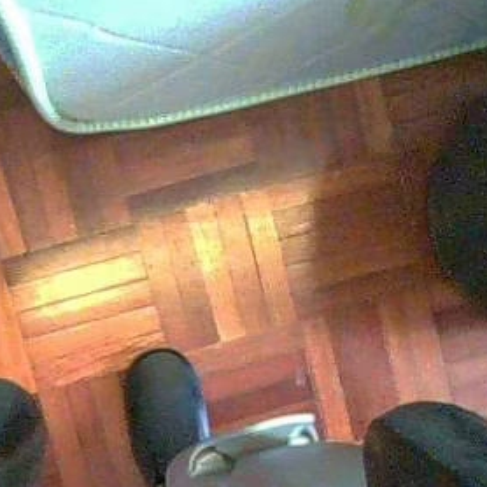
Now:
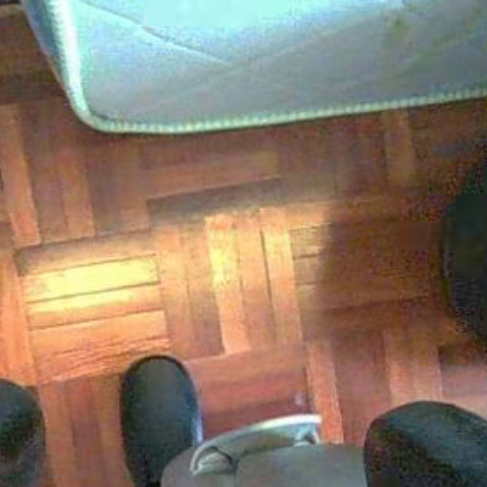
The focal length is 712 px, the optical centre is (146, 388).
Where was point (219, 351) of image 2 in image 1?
[215, 339]
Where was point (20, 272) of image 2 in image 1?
[9, 282]
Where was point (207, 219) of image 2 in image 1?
[188, 210]
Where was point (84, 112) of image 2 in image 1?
[53, 117]
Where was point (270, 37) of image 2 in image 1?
[227, 23]
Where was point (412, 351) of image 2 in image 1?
[409, 319]
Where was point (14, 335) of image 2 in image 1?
[10, 345]
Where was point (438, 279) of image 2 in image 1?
[427, 244]
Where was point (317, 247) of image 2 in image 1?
[302, 226]
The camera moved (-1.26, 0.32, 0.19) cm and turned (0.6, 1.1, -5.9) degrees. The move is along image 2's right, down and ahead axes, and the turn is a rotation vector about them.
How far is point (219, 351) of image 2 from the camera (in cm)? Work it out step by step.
Same point in image 1: (215, 339)
Lens distortion: small
Without the rotation = (215, 339) rotated by (-0.6, -1.1, 5.9) degrees = (205, 353)
Shift in x = 205 - 219 = -14 px
Pixels from centre = 205 - 146 = 59 px
Depth = (focal length * move right - pixels from centre * move ahead) / shift = (712 * (-1.26) - 59 * 0.19) / (-14) = (-897.12 - 11.21) / (-14) = -908.33 / (-14) = 64.9 cm
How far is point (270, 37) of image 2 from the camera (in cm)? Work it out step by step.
Same point in image 1: (227, 23)
Lens distortion: small
Without the rotation = (227, 23) rotated by (-0.6, -1.1, 5.9) degrees = (249, 43)
Shift in x = 249 - 270 = -21 px
Pixels from centre = 249 - 146 = 103 px
Depth = (focal length * move right - pixels from centre * move ahead) / shift = (712 * (-1.26) - 103 * 0.19) / (-21) = (-897.12 - 19.57) / (-21) = -916.69 / (-21) = 43.7 cm
